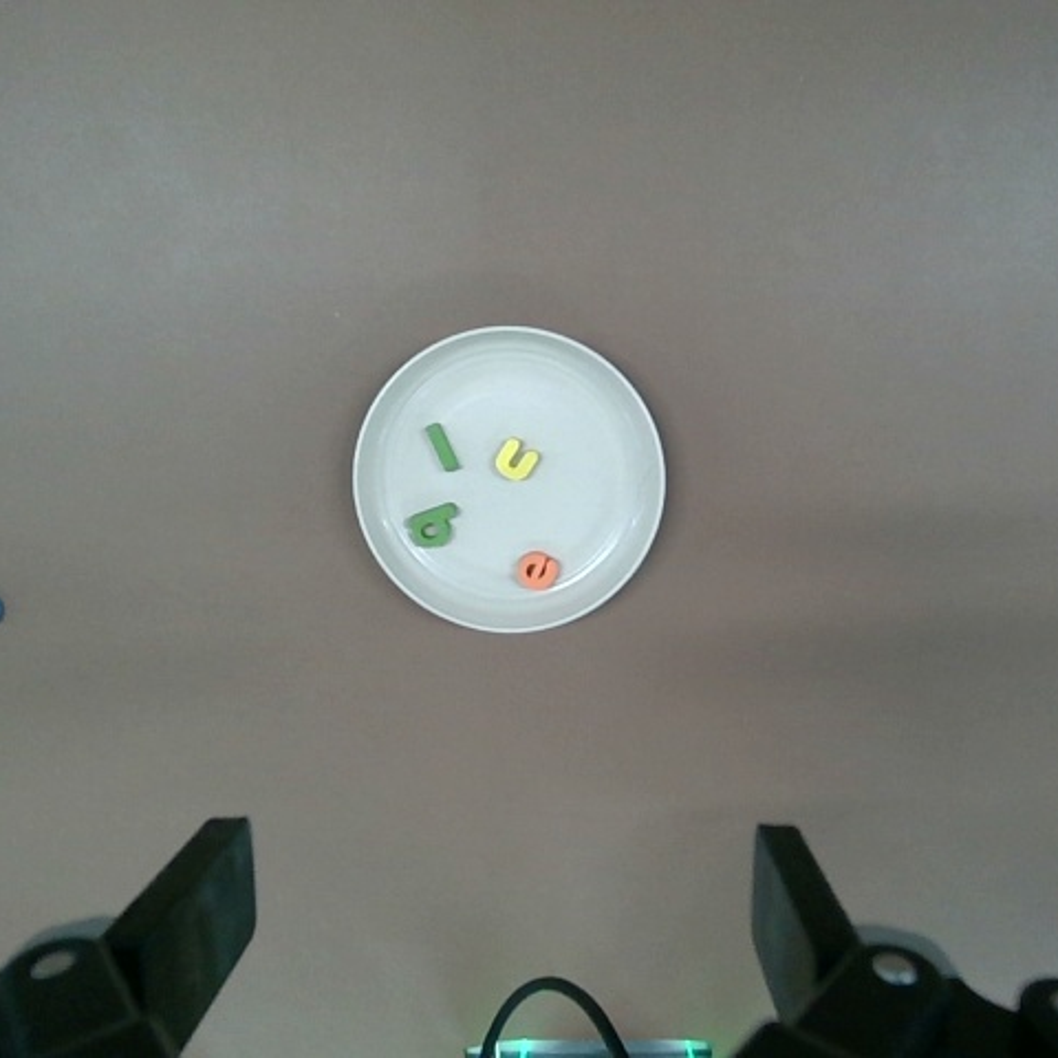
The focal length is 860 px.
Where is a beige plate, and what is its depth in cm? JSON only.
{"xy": [585, 422], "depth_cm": 55.5}
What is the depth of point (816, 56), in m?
0.513
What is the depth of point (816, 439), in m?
0.564
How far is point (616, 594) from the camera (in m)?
0.586
